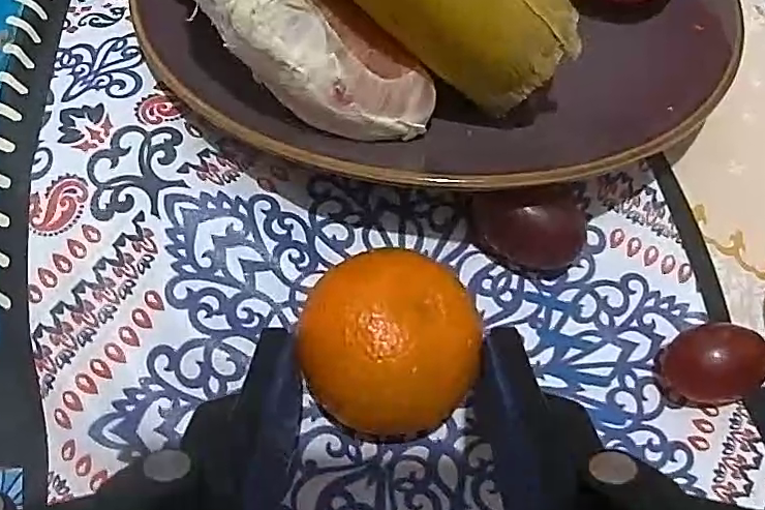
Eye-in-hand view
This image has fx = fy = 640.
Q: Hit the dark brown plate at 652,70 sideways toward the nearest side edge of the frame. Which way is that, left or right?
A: right
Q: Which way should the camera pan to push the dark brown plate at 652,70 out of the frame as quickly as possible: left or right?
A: left
